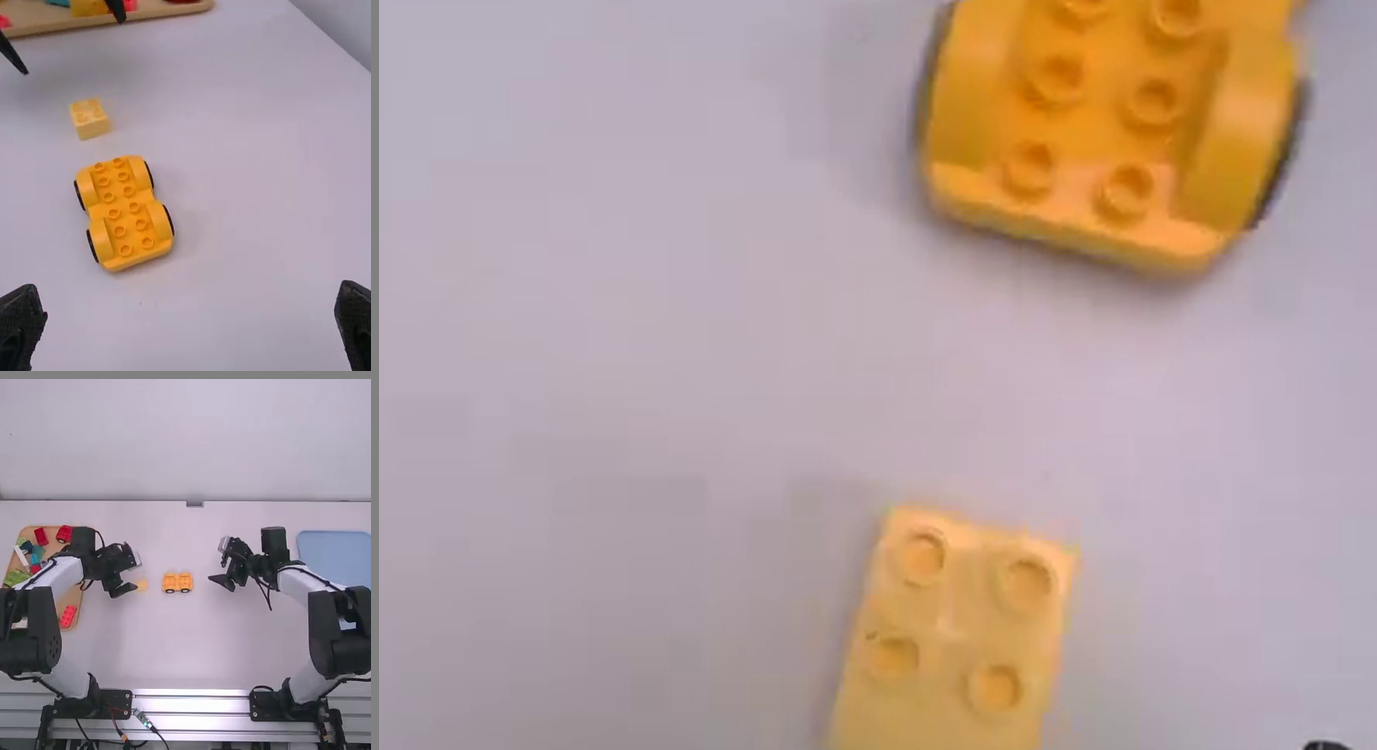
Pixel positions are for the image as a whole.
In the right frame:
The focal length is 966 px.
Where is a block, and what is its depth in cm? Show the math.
Pixel: (951, 662)
Endpoints: (847, 638), (1053, 689)
Apparent size = sqrt((1053 - 847)**2 + (689 - 638)**2) = 212 px
Real size ~ 3.2 cm
Depth = focal length * real size / apparent size = 966 * 3.2 / 212 = 14.6 cm
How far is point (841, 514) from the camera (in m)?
0.177
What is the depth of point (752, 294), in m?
0.186
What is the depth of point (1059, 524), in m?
0.171
